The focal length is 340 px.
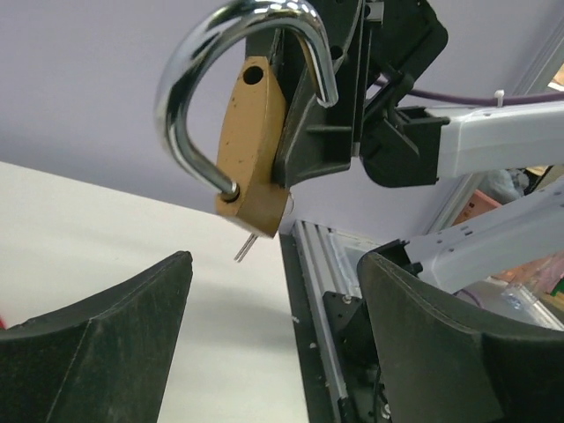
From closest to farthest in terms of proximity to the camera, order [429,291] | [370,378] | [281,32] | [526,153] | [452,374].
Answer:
[452,374] → [429,291] → [281,32] → [526,153] → [370,378]

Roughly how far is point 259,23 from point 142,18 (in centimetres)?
54.0

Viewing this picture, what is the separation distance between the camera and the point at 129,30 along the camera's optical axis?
1.691 ft

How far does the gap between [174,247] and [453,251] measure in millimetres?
369

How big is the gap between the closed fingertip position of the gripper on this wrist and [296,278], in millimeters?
428

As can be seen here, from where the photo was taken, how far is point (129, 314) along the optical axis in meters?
0.089

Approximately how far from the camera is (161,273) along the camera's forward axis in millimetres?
115

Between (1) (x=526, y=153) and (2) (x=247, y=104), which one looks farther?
(1) (x=526, y=153)

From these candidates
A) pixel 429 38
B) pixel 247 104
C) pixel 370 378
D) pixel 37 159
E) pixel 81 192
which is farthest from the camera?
pixel 37 159

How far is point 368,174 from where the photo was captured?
0.993 feet

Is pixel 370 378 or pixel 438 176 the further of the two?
pixel 370 378

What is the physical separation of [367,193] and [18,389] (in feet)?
2.251

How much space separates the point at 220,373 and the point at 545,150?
37.4 centimetres

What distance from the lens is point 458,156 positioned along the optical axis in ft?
0.973

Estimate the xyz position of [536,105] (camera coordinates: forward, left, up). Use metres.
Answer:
(0.297, -0.222, 0.098)

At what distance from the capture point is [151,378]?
0.343ft

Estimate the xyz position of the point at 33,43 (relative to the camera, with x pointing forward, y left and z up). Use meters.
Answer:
(0.510, 0.376, 0.261)

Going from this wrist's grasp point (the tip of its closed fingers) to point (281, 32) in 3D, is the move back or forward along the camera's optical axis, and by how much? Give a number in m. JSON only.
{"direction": "forward", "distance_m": 0.040}

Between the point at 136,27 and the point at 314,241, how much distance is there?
0.462 m

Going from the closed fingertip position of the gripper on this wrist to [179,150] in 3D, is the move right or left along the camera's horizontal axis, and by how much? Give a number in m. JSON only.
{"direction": "left", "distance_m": 0.023}

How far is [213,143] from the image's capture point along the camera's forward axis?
2.026 feet

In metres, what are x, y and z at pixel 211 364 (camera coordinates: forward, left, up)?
(0.362, 0.076, -0.157)

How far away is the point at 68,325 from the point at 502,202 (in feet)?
2.650

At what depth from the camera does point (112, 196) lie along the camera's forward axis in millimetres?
558

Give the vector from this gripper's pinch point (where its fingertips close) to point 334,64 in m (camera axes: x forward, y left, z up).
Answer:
(0.023, -0.029, 0.095)

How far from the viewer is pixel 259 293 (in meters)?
0.483
